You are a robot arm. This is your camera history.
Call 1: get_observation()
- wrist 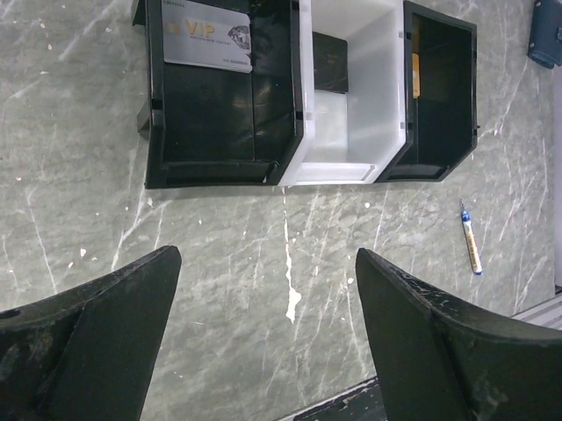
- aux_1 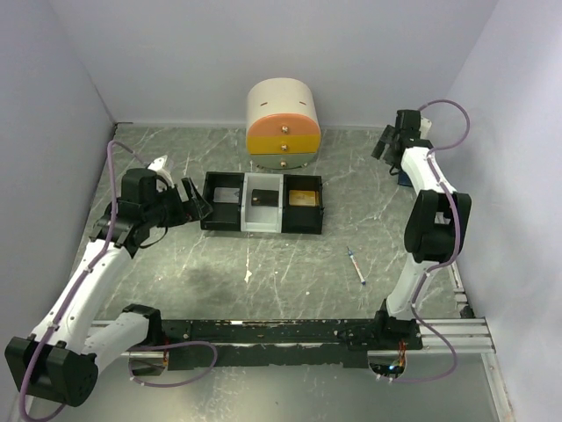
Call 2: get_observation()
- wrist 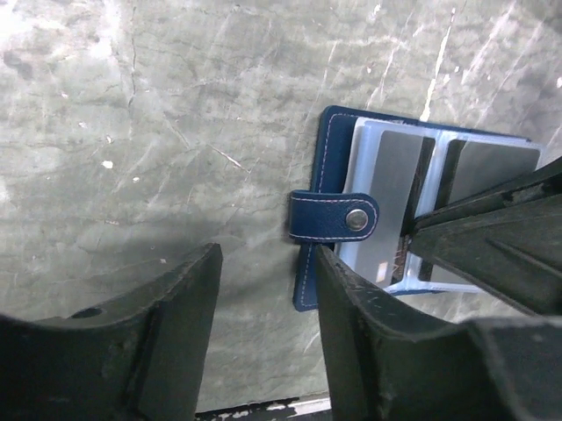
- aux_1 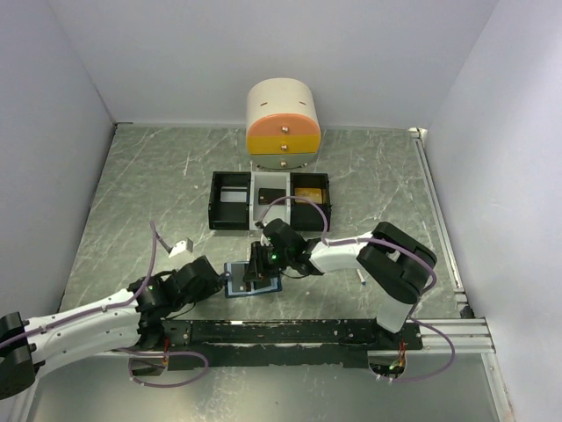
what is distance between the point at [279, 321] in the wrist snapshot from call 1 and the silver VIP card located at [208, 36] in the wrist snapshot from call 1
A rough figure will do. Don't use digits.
twenty-nine centimetres

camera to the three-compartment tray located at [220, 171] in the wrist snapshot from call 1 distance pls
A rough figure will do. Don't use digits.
twenty-nine centimetres

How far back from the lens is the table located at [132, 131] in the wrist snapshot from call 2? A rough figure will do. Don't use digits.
thirteen centimetres

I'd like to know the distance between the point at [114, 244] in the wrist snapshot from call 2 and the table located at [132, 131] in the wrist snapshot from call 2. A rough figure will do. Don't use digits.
four centimetres

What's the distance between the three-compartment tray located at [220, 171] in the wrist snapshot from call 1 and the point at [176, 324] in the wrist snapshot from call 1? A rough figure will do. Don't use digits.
fifteen centimetres

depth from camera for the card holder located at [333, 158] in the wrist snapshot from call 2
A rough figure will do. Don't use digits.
sixteen centimetres

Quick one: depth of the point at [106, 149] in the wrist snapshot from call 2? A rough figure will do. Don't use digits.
twelve centimetres

